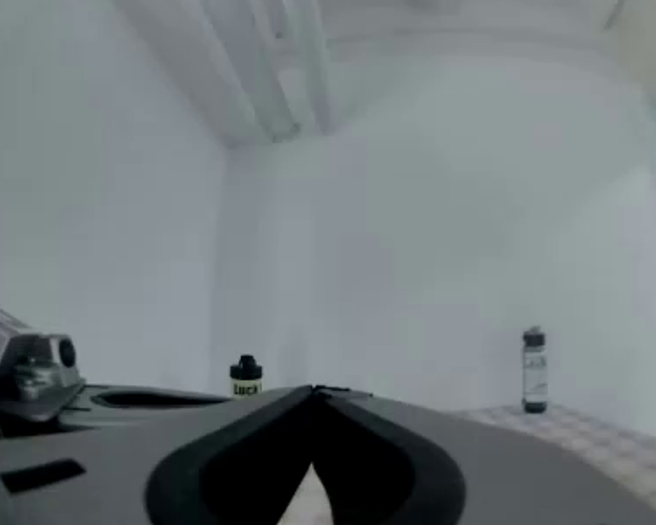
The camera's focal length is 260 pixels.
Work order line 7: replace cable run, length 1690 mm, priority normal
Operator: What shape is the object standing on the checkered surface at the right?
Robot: A tall, upright cylinder
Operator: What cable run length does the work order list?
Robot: The work order lists a cable run length of 1690 mm.
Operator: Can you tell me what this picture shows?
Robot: A grey and black gripper fills the bottom of the view, with two capped containers beyond it, a checkered surface at the right, and plain pale walls behind.
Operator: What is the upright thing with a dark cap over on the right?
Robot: A bottle
Operator: How far off is the spot at (552, 342) from whoever took this picture? Give it in centimeters.
Robot: 58.4
